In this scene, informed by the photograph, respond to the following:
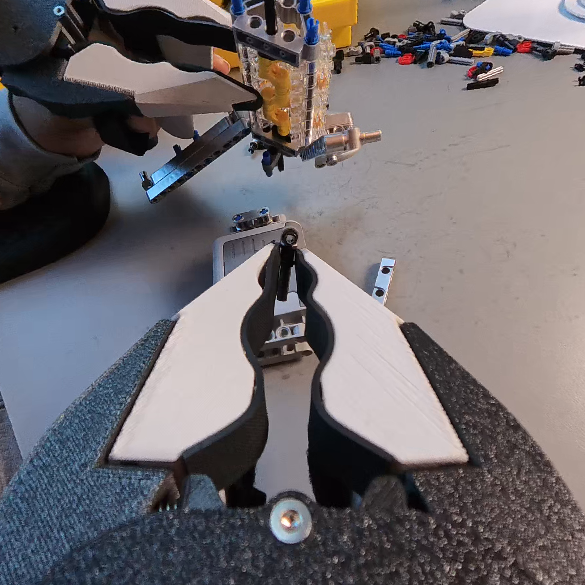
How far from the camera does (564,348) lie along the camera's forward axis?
17.5cm

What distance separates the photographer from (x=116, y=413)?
0.07 metres

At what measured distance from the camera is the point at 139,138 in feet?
0.74

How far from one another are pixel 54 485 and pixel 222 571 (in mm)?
33

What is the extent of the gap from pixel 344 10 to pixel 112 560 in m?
0.44

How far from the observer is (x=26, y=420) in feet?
0.69

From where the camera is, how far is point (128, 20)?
0.644ft

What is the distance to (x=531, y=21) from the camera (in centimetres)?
34.2

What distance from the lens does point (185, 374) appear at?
0.08 metres

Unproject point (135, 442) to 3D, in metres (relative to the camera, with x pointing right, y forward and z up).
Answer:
(-0.029, 0.066, -0.028)

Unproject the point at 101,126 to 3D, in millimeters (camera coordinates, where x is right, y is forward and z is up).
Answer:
(-114, 213, 99)

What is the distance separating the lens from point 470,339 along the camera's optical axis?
0.613 ft

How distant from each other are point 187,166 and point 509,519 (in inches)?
9.53

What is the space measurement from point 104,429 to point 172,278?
19.2 cm

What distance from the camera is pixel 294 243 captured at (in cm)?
14.1

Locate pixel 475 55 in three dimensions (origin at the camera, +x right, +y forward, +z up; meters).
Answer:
(0.167, 0.331, 0.218)
